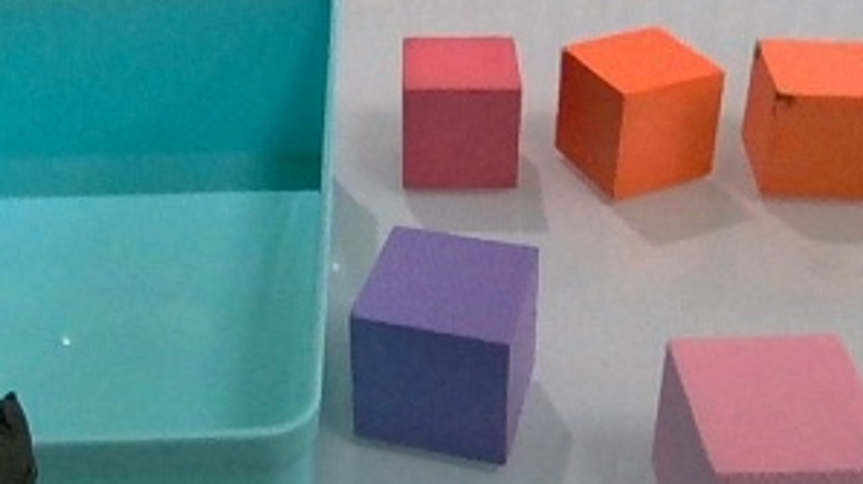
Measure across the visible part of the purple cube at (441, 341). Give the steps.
Real span ~ 8.0 cm
Edge pixels: (426, 447), (458, 235)
Apparent span = sqrt((458 - 426)**2 + (447 - 235)**2) = 214 px
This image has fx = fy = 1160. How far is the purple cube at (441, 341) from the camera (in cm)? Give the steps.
Distance = focal length * real span / apparent span = 1160 * 8.0 / 214 = 43.4 cm
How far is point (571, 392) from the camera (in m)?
0.46
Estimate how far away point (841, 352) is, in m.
0.38
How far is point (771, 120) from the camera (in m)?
0.56
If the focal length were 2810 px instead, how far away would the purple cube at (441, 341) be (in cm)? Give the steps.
Distance = focal length * real span / apparent span = 2810 * 8.0 / 214 = 105.0 cm
